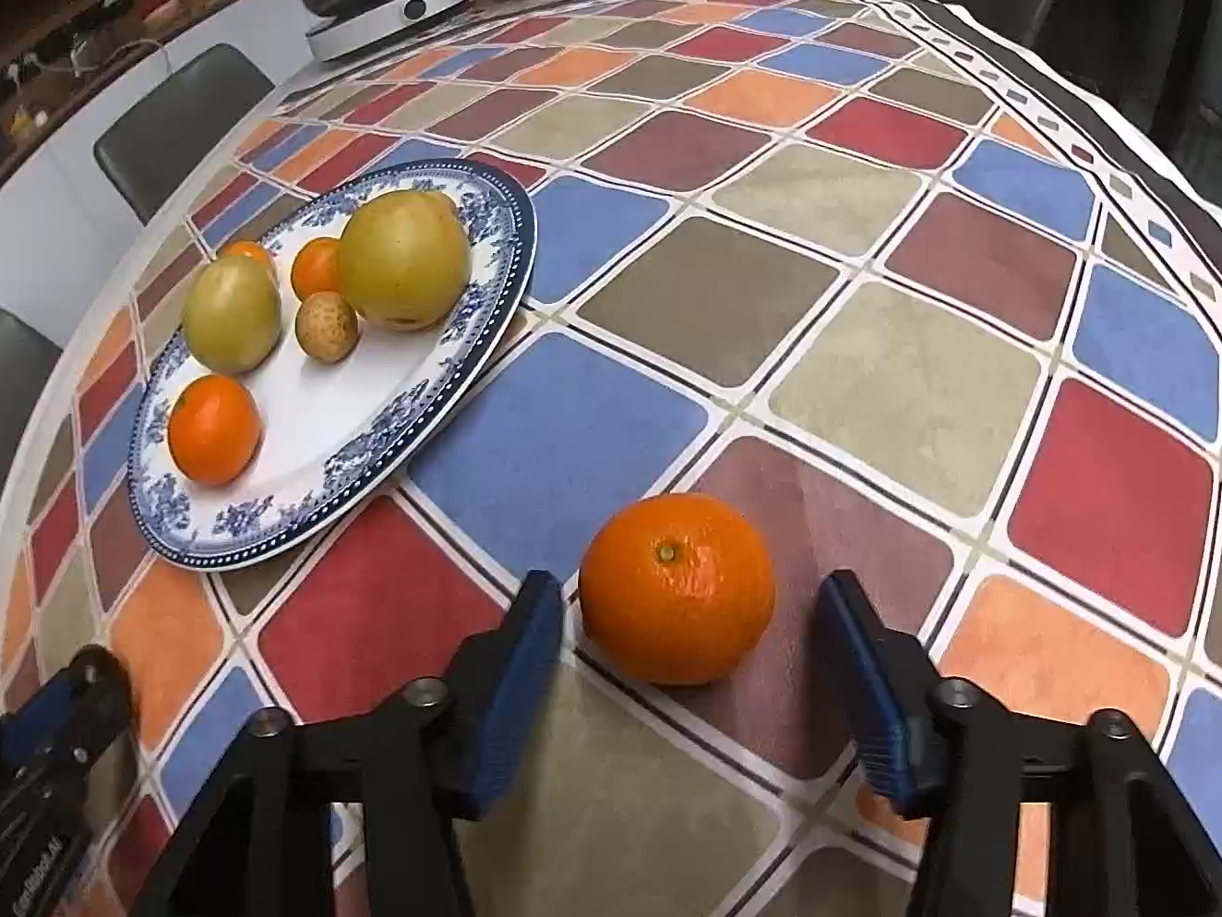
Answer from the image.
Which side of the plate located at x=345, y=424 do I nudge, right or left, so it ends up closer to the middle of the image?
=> left
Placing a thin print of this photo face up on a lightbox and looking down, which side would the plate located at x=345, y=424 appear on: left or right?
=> left
